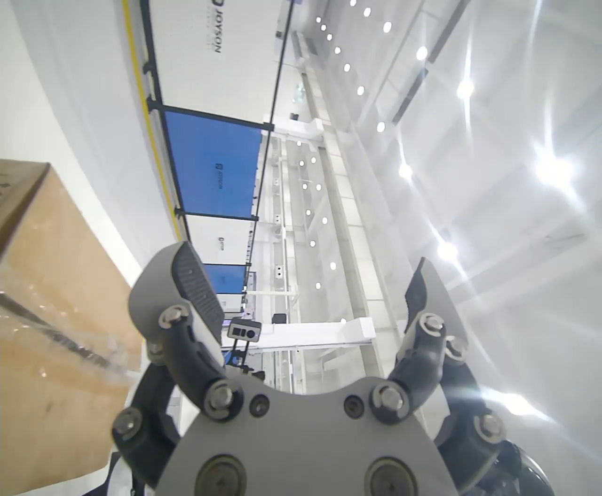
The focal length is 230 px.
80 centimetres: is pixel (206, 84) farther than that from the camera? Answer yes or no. yes
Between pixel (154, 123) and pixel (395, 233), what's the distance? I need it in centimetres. 506.6 centimetres
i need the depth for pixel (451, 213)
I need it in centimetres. 433.1 centimetres
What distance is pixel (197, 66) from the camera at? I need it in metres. 1.817 metres
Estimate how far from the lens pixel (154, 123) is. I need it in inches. 83.4 inches
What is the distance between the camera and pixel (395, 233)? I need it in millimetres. 5514 millimetres
